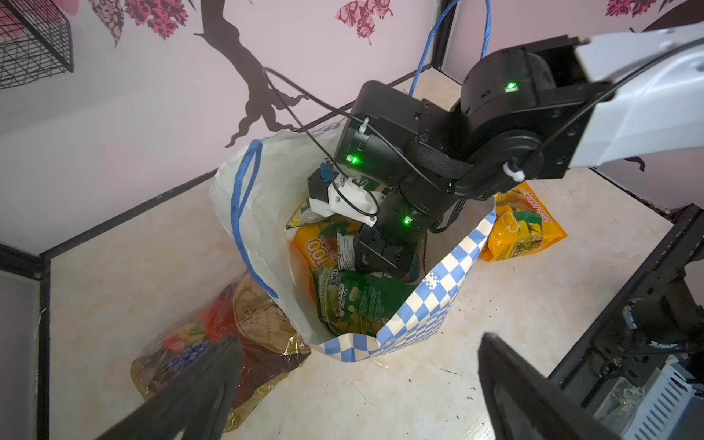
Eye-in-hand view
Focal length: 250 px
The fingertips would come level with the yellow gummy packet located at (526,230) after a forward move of 30.6 centimetres.
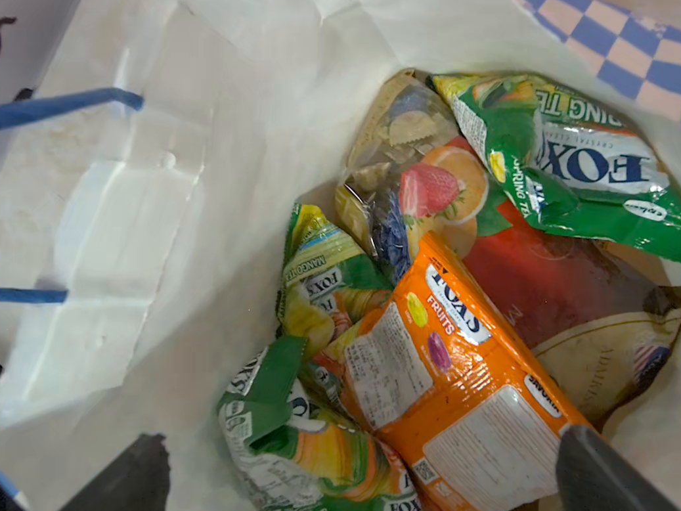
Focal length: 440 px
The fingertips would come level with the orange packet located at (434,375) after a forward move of 10.7 centimetres.
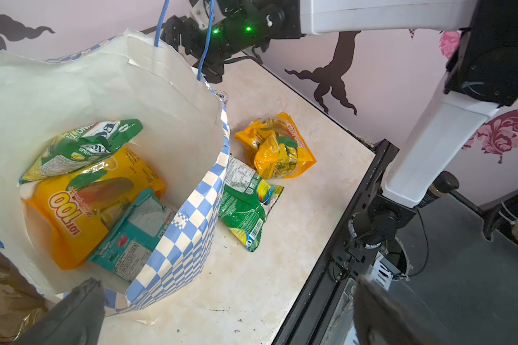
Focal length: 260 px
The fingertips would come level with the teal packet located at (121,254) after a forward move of 22.7 centimetres.
